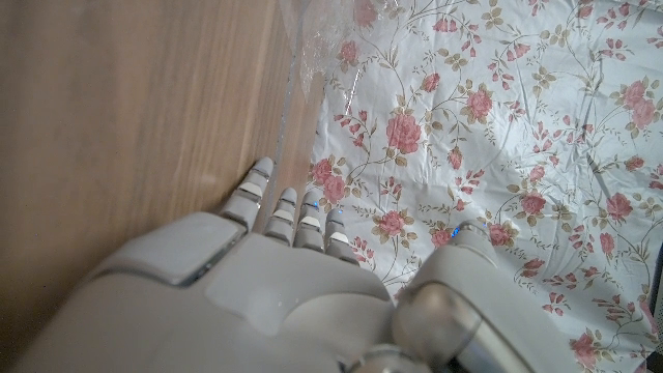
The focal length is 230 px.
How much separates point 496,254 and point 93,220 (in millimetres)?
686

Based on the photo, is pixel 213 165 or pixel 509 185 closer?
pixel 213 165

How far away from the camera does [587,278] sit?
1.779 feet

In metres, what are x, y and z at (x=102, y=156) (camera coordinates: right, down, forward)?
(-0.067, -0.010, 0.066)

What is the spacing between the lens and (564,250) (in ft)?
1.753

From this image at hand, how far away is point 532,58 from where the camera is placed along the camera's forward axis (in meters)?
0.532

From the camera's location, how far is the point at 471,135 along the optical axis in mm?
525

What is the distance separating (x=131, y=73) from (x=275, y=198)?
0.625 ft

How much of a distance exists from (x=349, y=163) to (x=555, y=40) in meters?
0.543

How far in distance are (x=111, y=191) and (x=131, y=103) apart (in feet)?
0.086

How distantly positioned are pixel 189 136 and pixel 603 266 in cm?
82.7

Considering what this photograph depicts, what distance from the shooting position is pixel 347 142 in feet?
1.770

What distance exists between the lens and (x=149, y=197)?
3.41 inches

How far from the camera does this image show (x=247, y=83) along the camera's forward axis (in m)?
0.149

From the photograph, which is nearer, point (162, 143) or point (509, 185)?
point (162, 143)

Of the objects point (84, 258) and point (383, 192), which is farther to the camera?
point (383, 192)

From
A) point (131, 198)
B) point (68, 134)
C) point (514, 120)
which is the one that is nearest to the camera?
point (68, 134)

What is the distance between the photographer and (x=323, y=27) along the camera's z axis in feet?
1.113

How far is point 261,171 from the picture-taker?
169 millimetres

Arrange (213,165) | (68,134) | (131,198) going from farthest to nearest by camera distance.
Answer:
(213,165) → (131,198) → (68,134)

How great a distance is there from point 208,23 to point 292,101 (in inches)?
6.56

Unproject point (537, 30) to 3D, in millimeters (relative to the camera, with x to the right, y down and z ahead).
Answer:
(466, -350, 533)

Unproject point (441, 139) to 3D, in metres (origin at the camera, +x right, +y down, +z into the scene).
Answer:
(0.244, -0.117, 0.530)
